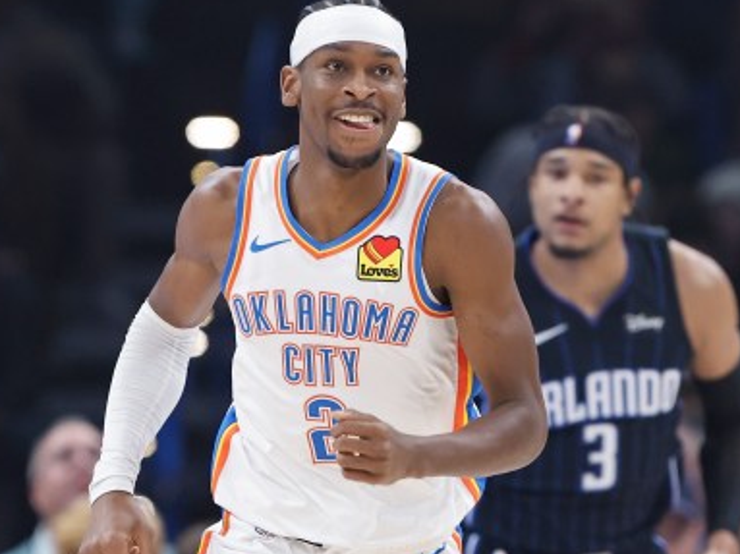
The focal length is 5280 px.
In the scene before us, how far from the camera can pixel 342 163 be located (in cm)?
1158

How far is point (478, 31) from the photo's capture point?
90.7 feet

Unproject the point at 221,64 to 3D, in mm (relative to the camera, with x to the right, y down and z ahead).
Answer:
(-765, -1093, 27157)

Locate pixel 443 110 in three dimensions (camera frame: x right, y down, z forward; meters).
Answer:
(0.37, -0.85, 26.93)

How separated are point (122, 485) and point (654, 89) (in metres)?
14.7

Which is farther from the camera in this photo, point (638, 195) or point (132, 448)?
point (638, 195)

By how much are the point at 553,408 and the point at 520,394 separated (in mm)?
2990

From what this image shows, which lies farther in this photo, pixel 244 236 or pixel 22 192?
pixel 22 192

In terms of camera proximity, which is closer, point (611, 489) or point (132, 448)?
point (132, 448)

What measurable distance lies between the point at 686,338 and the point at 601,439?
476mm

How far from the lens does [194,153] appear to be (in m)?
26.5

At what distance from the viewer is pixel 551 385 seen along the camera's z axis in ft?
47.6

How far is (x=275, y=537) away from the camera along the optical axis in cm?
1173

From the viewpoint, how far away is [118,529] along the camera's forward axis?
446 inches

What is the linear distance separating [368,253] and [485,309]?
288mm

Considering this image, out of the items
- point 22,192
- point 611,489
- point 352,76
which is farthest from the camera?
point 22,192

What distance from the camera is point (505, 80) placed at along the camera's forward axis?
26289mm

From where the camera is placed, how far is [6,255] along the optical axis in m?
24.2

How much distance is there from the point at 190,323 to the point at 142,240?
1407cm

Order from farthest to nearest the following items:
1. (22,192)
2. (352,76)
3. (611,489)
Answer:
(22,192)
(611,489)
(352,76)

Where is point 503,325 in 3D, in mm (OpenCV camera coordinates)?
(292, 106, 11545)

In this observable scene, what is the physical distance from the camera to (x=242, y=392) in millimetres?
11859

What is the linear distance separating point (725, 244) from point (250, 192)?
1339 cm
